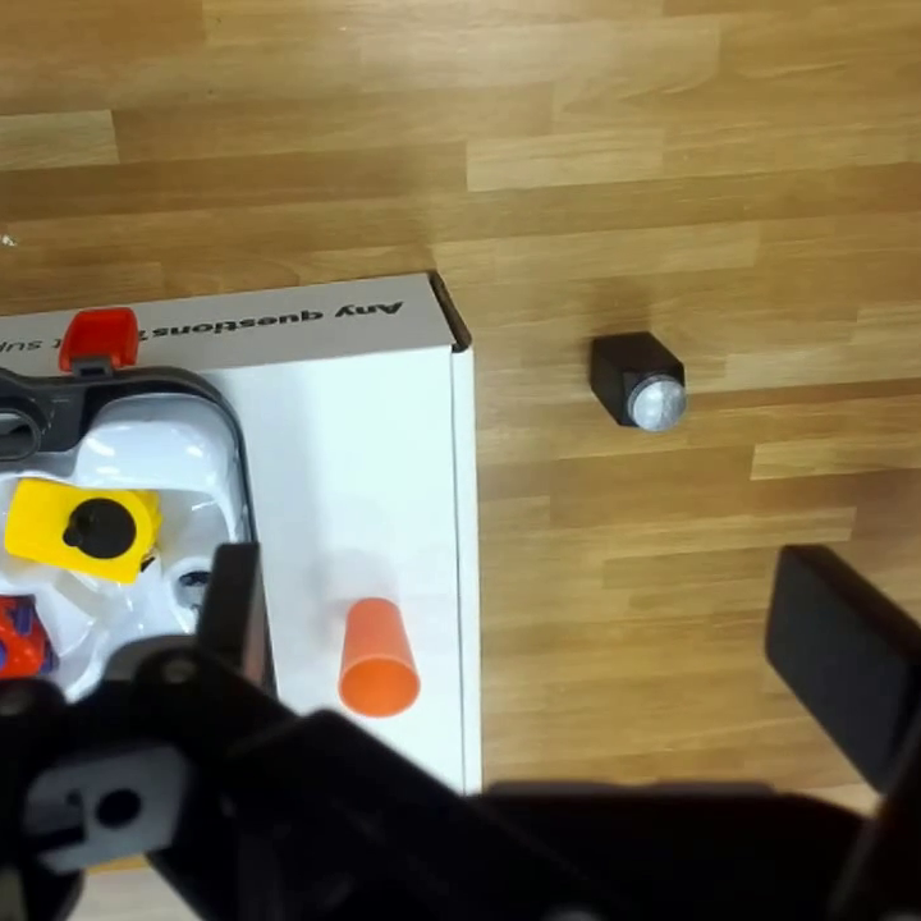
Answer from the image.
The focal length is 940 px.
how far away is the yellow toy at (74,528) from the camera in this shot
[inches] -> 16 inches or so.
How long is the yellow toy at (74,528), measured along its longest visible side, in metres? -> I make the yellow toy at (74,528) about 0.06 metres.
